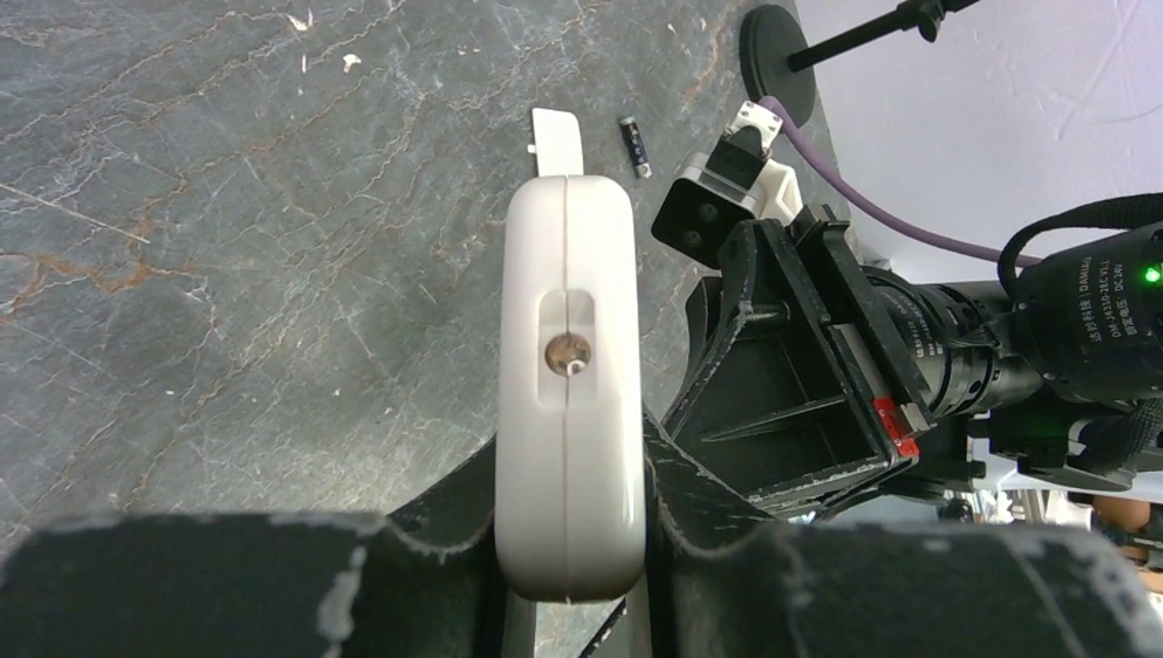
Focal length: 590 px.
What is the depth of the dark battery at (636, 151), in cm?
40.0
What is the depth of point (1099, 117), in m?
0.548
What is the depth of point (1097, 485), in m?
0.254
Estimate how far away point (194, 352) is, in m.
0.228
